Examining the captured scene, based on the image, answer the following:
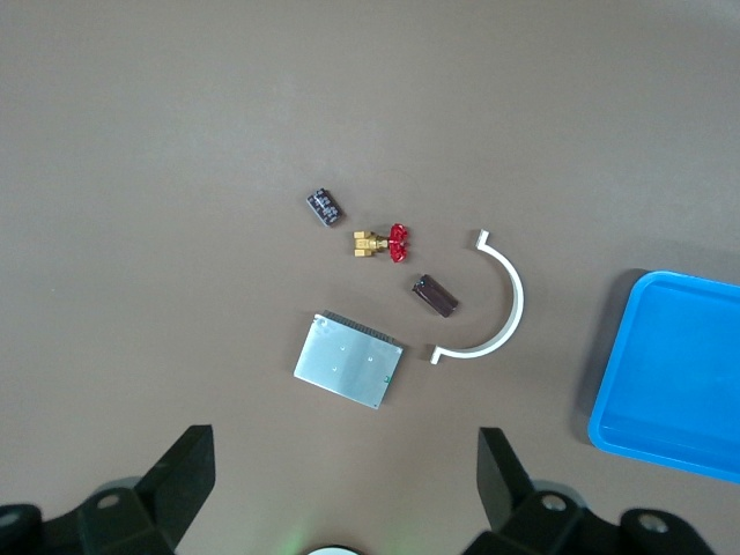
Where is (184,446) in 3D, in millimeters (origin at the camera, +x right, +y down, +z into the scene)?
(-56, 49, 132)

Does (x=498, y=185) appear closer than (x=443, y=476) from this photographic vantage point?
Yes

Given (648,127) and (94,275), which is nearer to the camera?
(648,127)

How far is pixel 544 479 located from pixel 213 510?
20.71 inches

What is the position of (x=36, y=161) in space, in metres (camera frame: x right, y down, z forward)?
(-0.501, -0.180, 0.659)

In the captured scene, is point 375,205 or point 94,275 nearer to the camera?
point 375,205

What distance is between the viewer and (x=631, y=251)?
0.608 metres

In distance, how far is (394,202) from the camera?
0.625m

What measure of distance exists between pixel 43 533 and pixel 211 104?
0.627 meters

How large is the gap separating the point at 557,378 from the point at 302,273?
399 mm

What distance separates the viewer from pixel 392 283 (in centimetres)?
64.4

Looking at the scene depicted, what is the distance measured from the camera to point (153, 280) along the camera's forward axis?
673 mm

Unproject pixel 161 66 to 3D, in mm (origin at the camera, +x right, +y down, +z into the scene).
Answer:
(-298, -303, 623)

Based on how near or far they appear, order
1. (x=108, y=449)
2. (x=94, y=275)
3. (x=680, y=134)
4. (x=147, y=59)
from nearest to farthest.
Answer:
(x=680, y=134)
(x=147, y=59)
(x=94, y=275)
(x=108, y=449)

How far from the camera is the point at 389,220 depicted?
630 millimetres

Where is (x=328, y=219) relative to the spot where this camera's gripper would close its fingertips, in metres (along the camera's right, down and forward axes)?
(-0.051, -0.148, 0.447)

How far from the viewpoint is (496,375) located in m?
0.651

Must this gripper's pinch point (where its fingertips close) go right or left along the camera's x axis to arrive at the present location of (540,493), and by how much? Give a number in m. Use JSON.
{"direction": "right", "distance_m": 0.052}

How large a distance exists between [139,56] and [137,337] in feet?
1.342

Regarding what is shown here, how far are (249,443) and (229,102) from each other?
0.510 metres

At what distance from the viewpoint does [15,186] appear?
0.668 meters

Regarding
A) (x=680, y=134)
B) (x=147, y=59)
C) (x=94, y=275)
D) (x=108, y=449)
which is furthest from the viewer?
(x=108, y=449)

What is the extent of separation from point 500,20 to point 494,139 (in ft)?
0.493

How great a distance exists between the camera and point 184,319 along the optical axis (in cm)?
67.8

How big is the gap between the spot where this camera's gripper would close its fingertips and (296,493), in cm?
61.7

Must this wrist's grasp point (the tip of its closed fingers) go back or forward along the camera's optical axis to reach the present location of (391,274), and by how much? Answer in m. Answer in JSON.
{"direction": "forward", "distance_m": 0.477}

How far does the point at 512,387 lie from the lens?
65.2 cm
